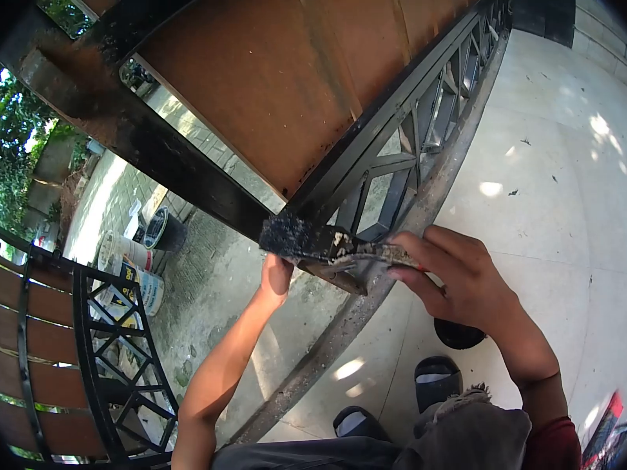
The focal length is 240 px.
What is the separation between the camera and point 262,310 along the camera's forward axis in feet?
1.14

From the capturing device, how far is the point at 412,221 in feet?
2.25

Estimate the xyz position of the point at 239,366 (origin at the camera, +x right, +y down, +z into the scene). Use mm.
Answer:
(-115, 203, 322)

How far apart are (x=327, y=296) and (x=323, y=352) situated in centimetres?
17.2

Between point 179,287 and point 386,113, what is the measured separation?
1277mm

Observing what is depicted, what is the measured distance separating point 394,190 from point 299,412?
2.100 feet

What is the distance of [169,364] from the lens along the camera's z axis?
3.143 ft

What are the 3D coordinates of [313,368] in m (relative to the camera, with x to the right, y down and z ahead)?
(0.000, 0.397, 0.644)

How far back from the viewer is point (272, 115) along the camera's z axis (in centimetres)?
20.6

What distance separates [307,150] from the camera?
0.27 meters

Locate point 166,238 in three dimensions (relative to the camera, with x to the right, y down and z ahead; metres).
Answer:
(-0.842, 0.014, 1.201)

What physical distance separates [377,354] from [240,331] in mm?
376

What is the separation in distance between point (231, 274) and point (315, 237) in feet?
2.75

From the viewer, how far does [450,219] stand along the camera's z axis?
0.58m

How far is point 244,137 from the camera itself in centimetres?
20.0

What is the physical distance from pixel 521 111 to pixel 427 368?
984mm

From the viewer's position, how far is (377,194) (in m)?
0.75

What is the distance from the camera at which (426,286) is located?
18.5cm
